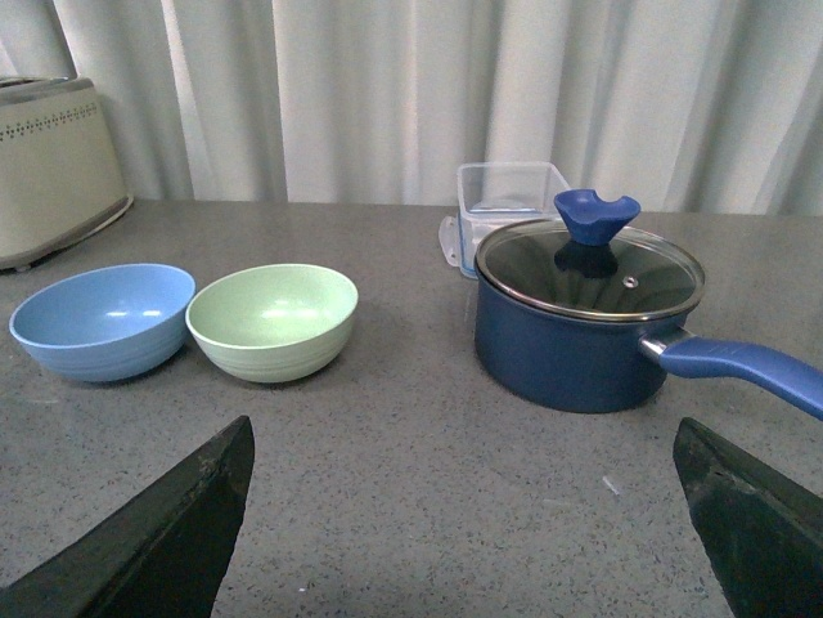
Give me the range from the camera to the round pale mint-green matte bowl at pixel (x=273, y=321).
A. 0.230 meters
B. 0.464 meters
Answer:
B. 0.464 meters
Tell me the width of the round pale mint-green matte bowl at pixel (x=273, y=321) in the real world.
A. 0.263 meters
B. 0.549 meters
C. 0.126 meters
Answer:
C. 0.126 meters
